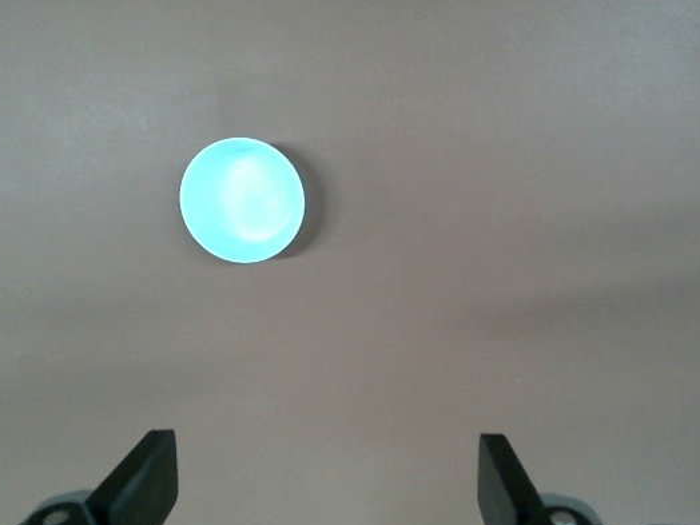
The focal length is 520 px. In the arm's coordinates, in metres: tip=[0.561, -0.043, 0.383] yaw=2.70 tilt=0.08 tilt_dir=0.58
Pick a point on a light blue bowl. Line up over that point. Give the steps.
Light blue bowl: pixel (239, 191)
Where the gripper would land: (367, 247)
Offset right in the picture ≈ -0.130 m
Offset up in the picture ≈ 0.059 m
Picture right, in the arm's axes = (cos(yaw), sin(yaw)) = (cos(2.70), sin(2.70)) = (-0.904, 0.427)
Picture up, in the arm's axes = (-sin(yaw), cos(yaw)) = (-0.427, -0.904)
Move = offset right * picture right + offset up * picture up = -0.130 * (-0.904, 0.427) + 0.059 * (-0.427, -0.904) = (0.092, -0.109) m
Goal = tip + move = (0.561, -0.043) + (0.092, -0.109) = (0.653, -0.152) m
Distance to move = sqrt(0.092^2 + (-0.109)^2) = 0.143 m
Already lined up (within 0.02 m)? 0.143 >= 0.02, so no
